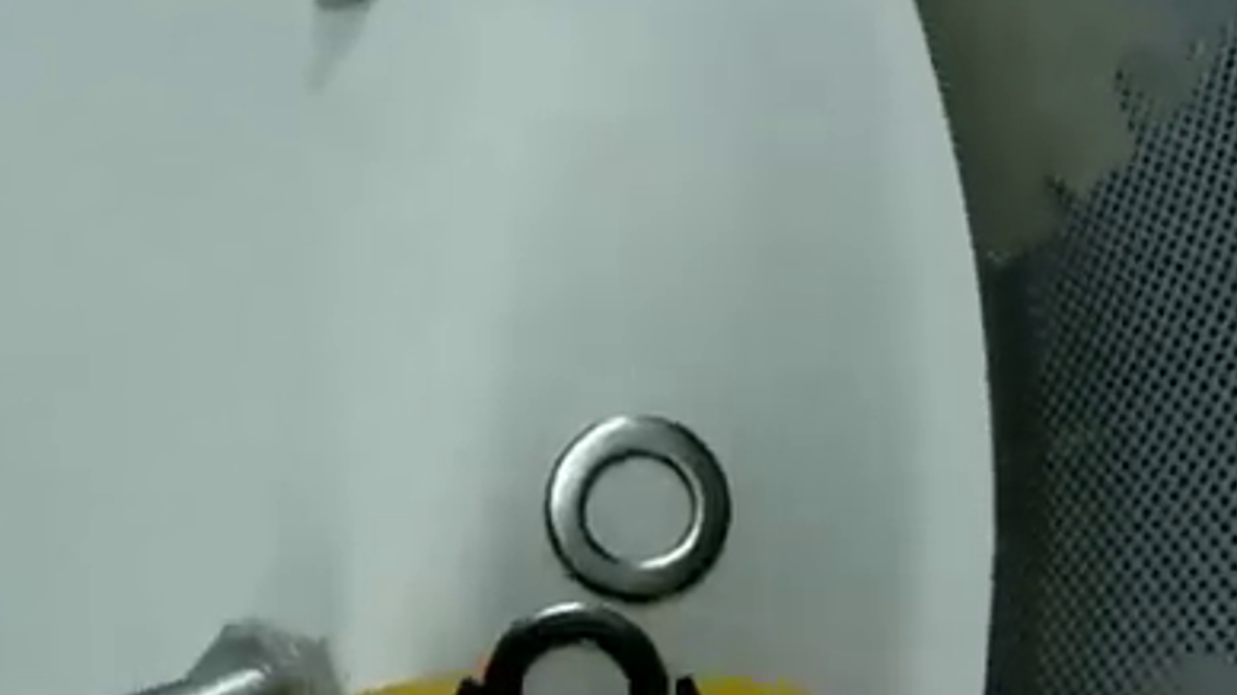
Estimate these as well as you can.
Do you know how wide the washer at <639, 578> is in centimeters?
3.6 cm
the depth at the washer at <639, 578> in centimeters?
12.8 cm
